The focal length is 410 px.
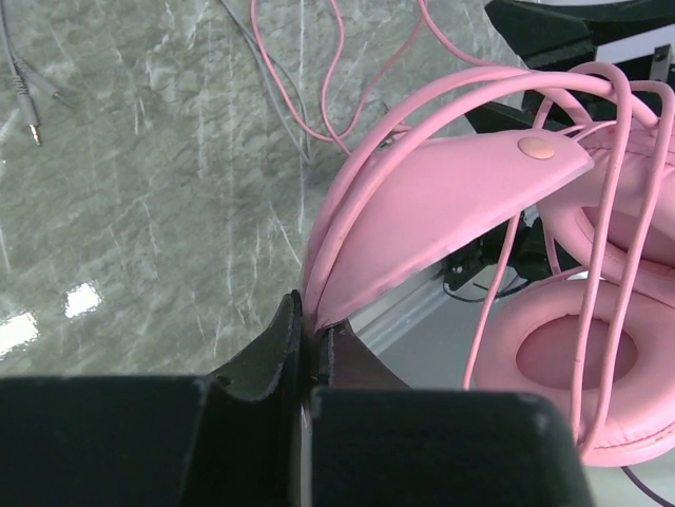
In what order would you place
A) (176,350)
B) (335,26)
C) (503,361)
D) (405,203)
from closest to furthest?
(405,203), (503,361), (176,350), (335,26)

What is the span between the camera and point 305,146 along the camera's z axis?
1.429 feet

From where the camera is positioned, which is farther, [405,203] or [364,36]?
[364,36]

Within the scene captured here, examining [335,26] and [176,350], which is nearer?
[176,350]

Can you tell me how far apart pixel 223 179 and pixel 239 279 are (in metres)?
0.101

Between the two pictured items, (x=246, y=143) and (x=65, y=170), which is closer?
(x=65, y=170)

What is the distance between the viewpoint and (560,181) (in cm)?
12.6

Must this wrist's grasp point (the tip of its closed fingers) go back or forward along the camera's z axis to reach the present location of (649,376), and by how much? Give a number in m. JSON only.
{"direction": "forward", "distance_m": 0.031}

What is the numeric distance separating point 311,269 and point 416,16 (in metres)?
0.483

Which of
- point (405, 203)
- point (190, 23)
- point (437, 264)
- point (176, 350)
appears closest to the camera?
point (405, 203)

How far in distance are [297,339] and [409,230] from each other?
4.4 centimetres

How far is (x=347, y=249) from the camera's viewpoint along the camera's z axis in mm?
120

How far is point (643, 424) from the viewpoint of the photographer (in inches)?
6.73

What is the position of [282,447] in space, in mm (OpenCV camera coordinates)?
(-8, 28, 60)

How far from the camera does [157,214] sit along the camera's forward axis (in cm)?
36.3

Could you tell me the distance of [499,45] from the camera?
0.590 meters

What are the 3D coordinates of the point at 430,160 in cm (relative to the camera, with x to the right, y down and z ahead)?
(3.0, -3.0, 13.0)

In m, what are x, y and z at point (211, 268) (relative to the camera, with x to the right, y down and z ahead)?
(-0.121, 0.012, 0.399)

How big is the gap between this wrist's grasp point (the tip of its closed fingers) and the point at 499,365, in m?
0.108

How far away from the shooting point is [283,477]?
7.0 cm

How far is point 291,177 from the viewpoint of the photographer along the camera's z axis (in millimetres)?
432

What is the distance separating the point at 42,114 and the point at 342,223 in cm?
30.3

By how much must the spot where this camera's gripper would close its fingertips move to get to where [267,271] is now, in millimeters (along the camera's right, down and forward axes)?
(-66, -1, 285)

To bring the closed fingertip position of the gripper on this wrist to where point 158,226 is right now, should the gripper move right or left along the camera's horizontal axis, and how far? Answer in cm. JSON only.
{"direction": "left", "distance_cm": 15.1}

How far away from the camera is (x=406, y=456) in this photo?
3.0 cm

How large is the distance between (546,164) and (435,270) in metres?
0.467

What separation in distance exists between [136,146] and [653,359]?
1.231 ft
